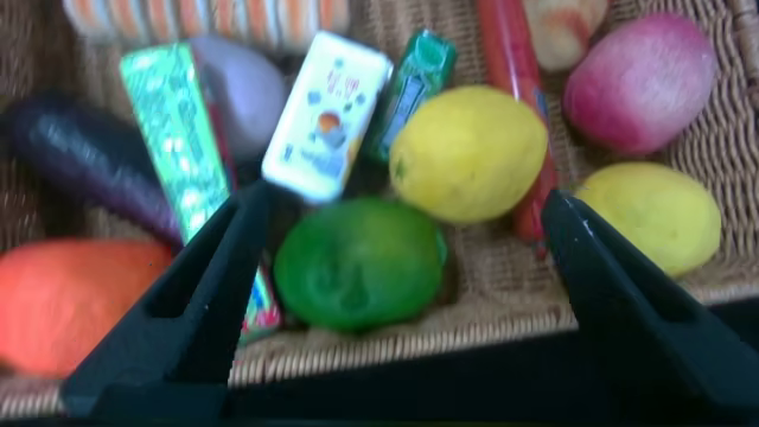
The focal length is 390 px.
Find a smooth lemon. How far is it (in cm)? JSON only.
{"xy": [469, 151], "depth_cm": 16.8}
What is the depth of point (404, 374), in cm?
22.7
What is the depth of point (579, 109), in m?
0.210
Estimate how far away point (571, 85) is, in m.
0.213
